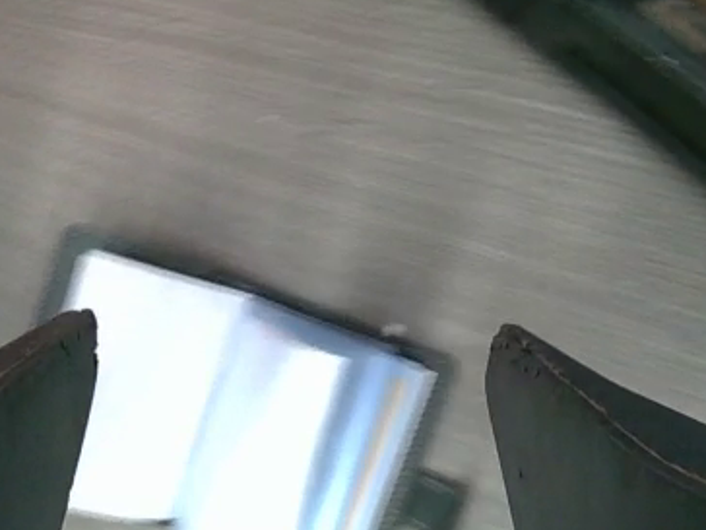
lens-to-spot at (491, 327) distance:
26.9 cm
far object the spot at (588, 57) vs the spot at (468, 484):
the spot at (468, 484)
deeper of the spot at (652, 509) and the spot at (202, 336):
the spot at (202, 336)
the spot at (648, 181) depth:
25.6 cm
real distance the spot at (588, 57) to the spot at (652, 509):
17.9 cm
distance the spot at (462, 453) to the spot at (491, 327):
4.5 cm
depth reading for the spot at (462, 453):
27.1 cm
